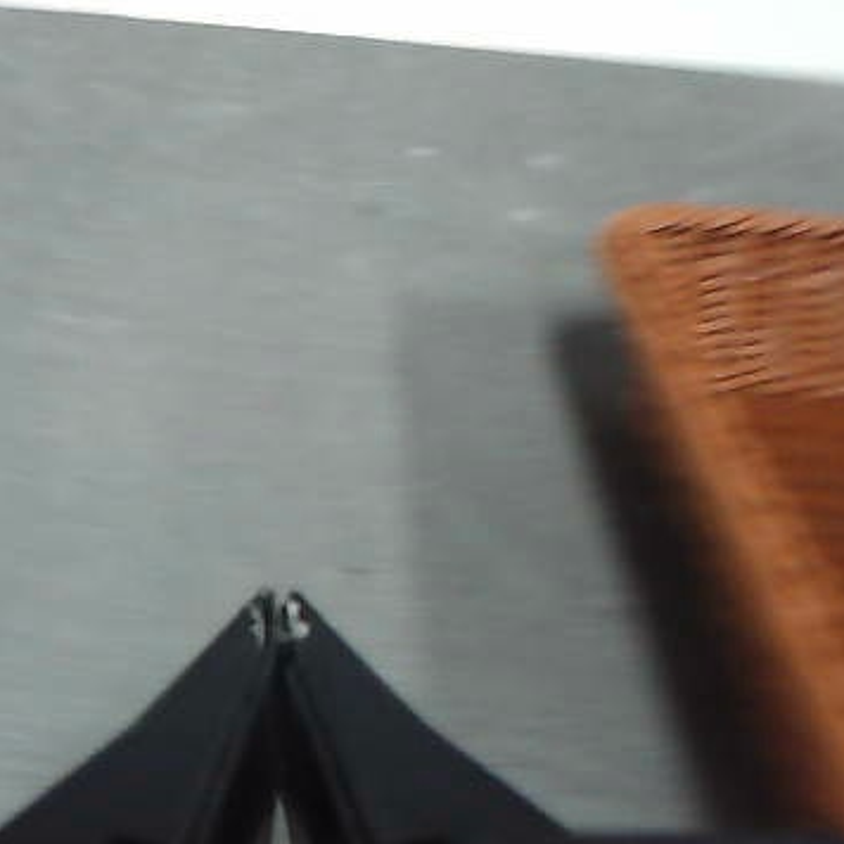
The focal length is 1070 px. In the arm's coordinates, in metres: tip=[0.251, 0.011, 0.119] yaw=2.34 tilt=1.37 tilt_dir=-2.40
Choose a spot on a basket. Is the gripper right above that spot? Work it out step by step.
Basket: at (793, 411)
Where the gripper would land: below the picture
Offset right in the picture ≈ 0.192 m
Offset up in the picture ≈ 0.220 m
Picture right, in the arm's axes = (cos(yaw), sin(yaw)) = (cos(2.34), sin(2.34)) = (-0.696, 0.718)
Picture up, in the arm's axes = (-sin(yaw), cos(yaw)) = (-0.718, -0.696)
Move = offset right × picture right + offset up × picture up = 0.192 × (-0.696, 0.718) + 0.220 × (-0.718, -0.696) = (-0.292, -0.015) m
Target = tip + move = (0.251, 0.011) + (-0.292, -0.015) = (-0.041, -0.004) m
Distance to move = √((-0.292)² + (-0.015)²) = 0.292 m
Lined up (within 0.02 m)? 0.292 ≥ 0.02, so no
